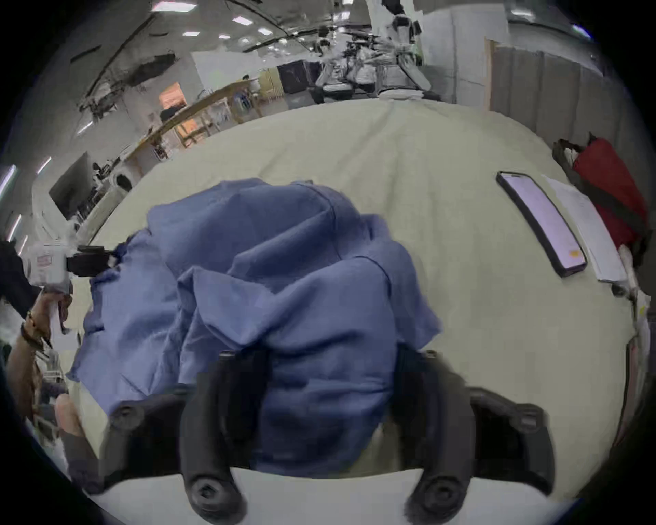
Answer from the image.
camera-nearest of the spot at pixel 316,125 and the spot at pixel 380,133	the spot at pixel 380,133
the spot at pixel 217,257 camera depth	15.7cm
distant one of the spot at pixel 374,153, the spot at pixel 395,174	the spot at pixel 374,153
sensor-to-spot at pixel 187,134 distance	196.9cm
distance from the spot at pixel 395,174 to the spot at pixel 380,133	15.6cm
